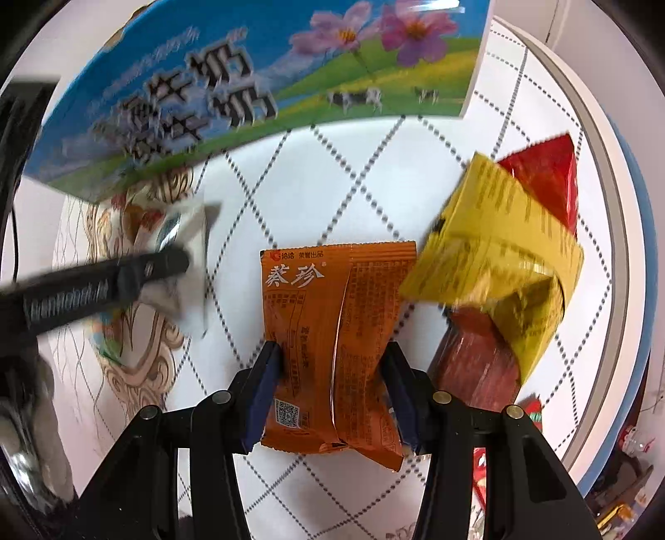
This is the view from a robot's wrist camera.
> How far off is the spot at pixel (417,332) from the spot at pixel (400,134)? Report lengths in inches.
4.1
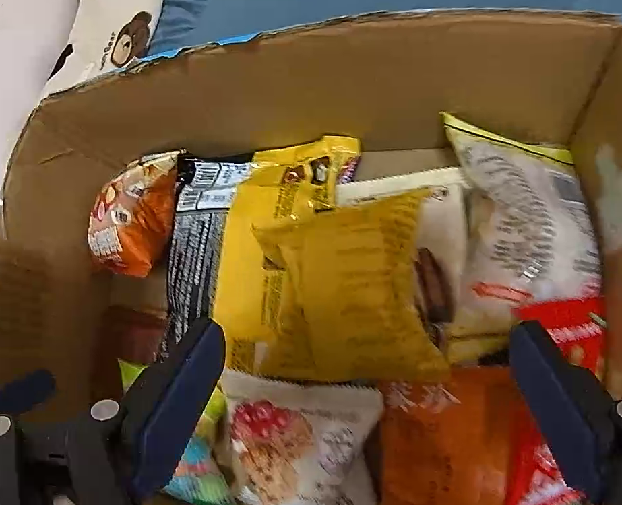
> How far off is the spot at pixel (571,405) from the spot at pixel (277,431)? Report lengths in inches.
5.5
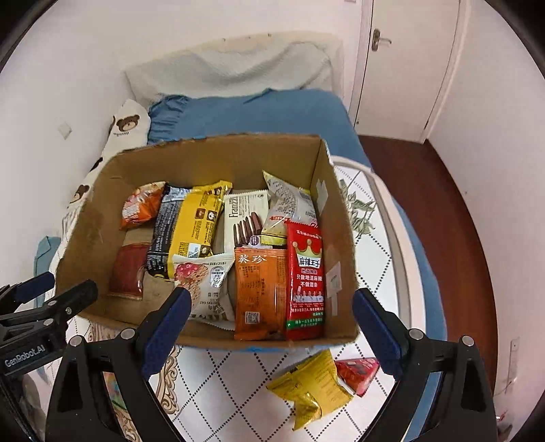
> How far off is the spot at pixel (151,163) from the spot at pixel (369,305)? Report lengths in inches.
12.9
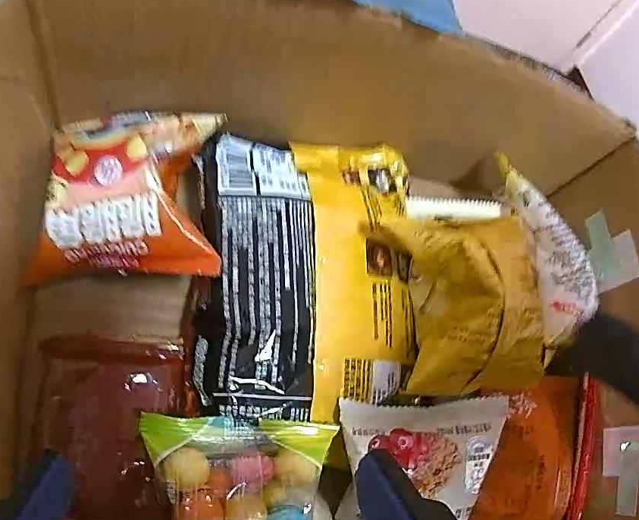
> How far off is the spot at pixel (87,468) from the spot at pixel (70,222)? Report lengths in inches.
3.8
